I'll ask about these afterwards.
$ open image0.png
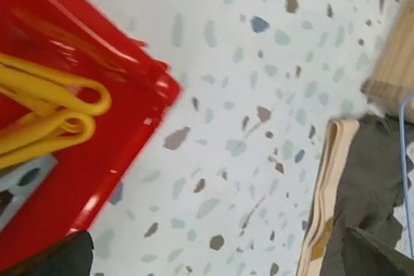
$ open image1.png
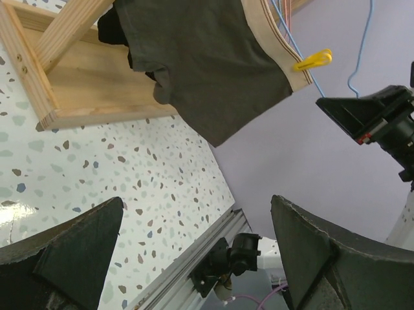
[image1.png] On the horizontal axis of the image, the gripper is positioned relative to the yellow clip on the left.
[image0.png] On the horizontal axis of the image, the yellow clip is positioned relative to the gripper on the left.
